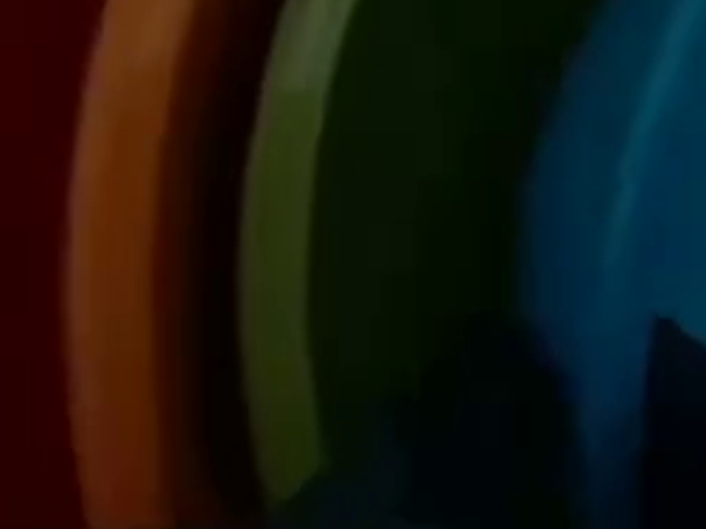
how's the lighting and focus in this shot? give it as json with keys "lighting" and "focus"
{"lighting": "very dark", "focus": "blurry"}
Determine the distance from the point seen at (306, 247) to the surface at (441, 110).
1.0 inches.
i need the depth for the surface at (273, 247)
3.6 inches.
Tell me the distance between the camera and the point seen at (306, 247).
3.6 inches.
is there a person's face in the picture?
no, there's no face in view.
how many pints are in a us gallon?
8 pints
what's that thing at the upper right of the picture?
something smooth, curved and blue
